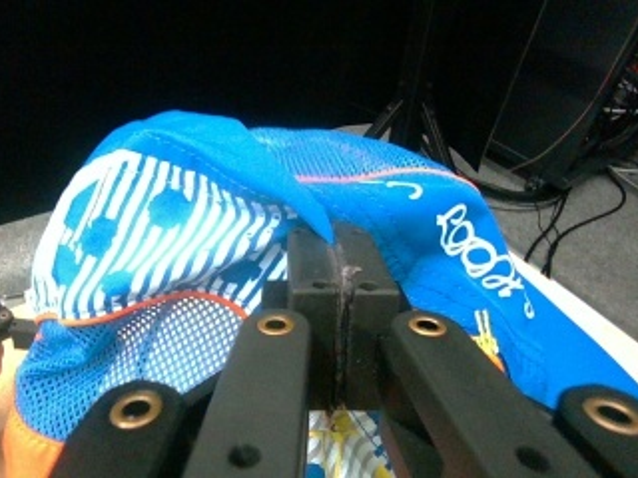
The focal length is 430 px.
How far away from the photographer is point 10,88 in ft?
3.025

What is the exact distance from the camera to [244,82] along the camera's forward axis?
4.005 ft

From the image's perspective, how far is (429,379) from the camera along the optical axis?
2.46 inches

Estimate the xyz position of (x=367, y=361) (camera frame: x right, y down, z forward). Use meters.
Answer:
(0.009, 0.024, 0.086)

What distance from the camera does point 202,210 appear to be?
0.123 meters

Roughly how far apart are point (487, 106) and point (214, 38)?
2.652 ft

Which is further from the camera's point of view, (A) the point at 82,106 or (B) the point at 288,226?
(A) the point at 82,106

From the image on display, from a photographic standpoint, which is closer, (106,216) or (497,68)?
(106,216)

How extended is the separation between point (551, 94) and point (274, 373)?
57.47 inches

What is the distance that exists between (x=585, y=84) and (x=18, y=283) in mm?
1588

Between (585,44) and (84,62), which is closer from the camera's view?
(84,62)

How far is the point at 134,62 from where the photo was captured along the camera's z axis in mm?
1030

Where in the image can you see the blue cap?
(190, 230)

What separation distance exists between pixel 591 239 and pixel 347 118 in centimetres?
88.7

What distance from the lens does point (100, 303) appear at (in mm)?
115

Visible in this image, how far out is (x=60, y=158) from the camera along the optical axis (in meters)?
1.092

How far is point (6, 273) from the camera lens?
108.9 cm

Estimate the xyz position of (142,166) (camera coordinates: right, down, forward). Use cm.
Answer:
(-5.2, -2.2, 12.4)
